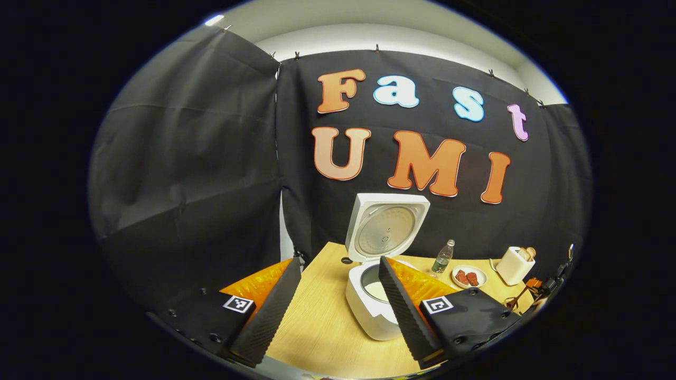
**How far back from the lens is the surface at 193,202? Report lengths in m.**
0.448

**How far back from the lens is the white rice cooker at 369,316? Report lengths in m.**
0.285

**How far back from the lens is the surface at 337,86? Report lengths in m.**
0.758

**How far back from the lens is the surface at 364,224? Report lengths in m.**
0.414

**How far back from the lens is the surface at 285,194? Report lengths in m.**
1.030

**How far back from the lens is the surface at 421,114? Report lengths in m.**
0.659

